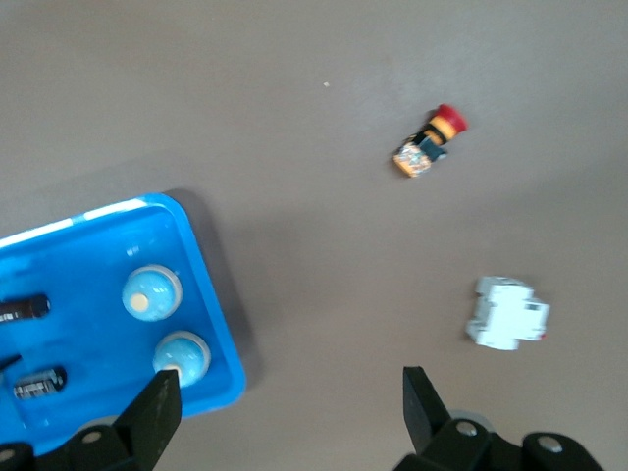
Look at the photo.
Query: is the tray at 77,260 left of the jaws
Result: yes
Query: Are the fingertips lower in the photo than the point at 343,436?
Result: No.
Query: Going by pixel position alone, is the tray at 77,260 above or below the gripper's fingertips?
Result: The tray at 77,260 appears above the gripper's fingertips in the picture.
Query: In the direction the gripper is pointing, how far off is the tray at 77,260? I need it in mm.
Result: 287 millimeters or so.
